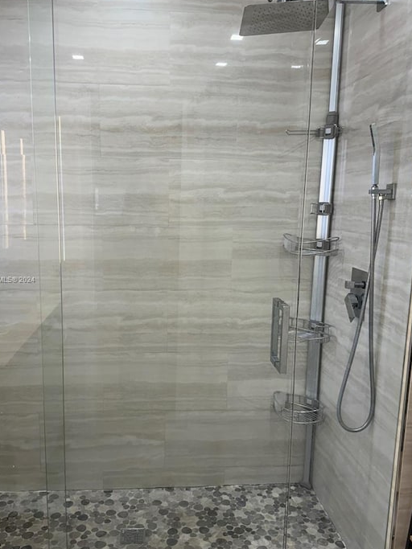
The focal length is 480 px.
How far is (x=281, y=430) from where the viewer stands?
2.26 metres

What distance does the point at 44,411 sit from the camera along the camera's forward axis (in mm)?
1983

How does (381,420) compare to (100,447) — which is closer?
(381,420)

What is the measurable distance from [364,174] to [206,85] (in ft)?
2.48

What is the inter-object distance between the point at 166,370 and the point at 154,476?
1.66ft

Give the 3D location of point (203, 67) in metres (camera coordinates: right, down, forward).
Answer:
(-0.01, -0.87, 2.05)

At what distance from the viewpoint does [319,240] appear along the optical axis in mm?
2175

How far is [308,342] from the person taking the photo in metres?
2.21

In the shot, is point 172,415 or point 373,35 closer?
point 373,35

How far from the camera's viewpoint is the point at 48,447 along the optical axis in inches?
78.8

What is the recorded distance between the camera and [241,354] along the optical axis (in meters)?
2.27

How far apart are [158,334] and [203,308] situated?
24cm

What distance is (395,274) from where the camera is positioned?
1782mm

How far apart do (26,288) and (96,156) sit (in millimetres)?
641

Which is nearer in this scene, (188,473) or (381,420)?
(381,420)

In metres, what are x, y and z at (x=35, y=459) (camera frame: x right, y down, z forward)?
(-0.74, 0.80, 2.06)

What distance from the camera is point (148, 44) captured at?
202 centimetres

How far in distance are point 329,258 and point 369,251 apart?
257 mm

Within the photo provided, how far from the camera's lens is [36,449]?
81.7 inches

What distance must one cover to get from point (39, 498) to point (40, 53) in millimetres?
1757

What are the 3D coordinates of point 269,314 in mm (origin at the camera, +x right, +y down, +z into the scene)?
(291, 184, 2220)
